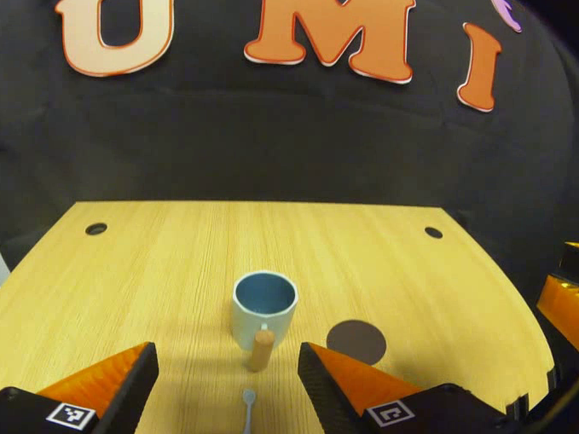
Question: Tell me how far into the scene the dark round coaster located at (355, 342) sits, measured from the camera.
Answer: 29.6 cm.

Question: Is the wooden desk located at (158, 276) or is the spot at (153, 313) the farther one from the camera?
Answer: The wooden desk located at (158, 276).

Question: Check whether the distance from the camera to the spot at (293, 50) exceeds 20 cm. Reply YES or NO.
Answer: YES.

